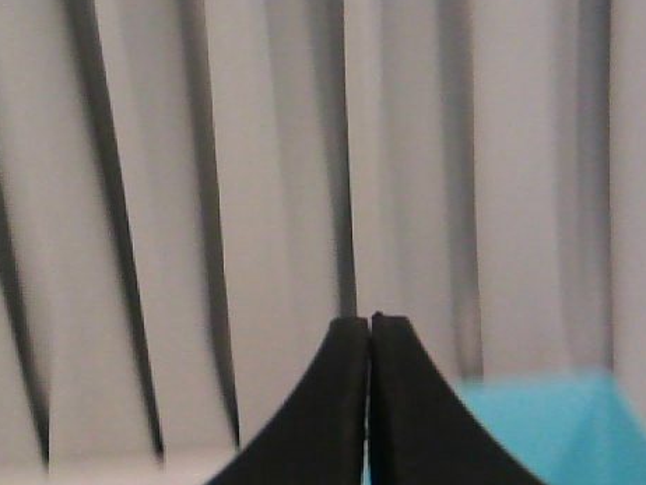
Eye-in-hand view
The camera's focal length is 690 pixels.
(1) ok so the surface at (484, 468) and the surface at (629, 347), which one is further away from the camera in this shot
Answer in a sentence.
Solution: That's the surface at (629, 347).
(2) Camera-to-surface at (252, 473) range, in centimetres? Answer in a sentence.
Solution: The surface at (252, 473) sits about 7.2cm away.
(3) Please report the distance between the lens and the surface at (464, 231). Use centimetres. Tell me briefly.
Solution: Close to 67.4cm.
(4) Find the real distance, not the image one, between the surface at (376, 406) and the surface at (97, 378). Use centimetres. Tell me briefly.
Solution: approx 68.5cm
